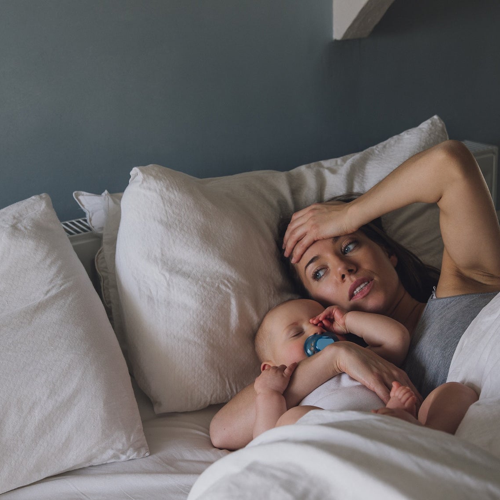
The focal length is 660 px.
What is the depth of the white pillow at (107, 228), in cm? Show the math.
Edge pixels: (120, 193), (123, 348)
Real span: about 33.0 cm
Span in pixels = sqrt((123 - 120)^2 + (348 - 193)^2) = 155 px
Depth = focal length * real span / span in pixels = 660 * 33.0 / 155 = 140.5 cm
